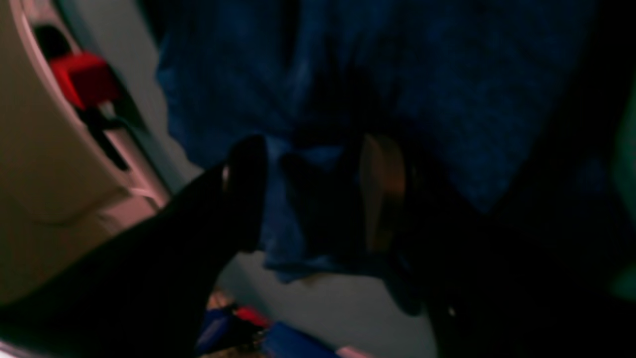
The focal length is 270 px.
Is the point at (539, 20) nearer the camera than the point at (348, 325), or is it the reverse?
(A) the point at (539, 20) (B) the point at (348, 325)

(A) the point at (539, 20)

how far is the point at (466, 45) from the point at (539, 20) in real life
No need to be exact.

2 cm

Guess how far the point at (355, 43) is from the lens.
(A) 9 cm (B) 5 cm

(A) 9 cm

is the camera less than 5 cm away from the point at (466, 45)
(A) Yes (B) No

(B) No

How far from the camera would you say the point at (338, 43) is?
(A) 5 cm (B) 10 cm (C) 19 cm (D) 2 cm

(B) 10 cm

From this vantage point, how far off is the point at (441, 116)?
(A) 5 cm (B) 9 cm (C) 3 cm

(B) 9 cm

